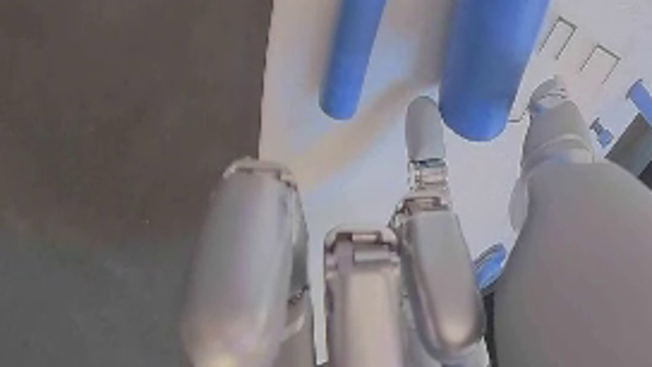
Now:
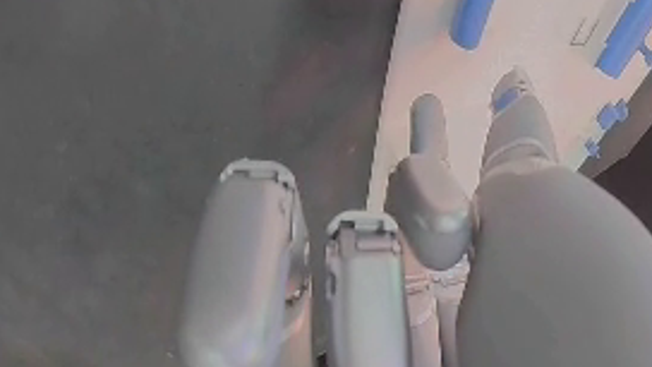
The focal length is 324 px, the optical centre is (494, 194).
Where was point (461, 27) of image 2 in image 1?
[329, 92]
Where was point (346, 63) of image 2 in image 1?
[203, 125]
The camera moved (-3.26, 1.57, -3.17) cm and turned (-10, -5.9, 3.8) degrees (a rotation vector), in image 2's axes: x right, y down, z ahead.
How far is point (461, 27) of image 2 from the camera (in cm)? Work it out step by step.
Same point in image 1: (329, 92)
Lens distortion: too large to triangulate
Depth by eye ≈ 12.8 cm
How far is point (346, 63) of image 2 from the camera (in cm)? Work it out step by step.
Same point in image 1: (203, 125)
Lens distortion: too large to triangulate
Depth by eye ≈ 12.3 cm
